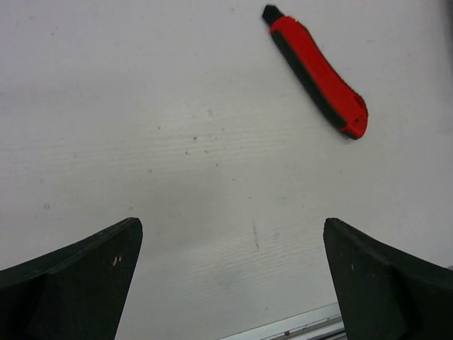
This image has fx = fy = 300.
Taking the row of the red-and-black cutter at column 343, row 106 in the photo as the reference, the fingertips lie below it.
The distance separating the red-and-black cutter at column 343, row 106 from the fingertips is 21.0 centimetres.
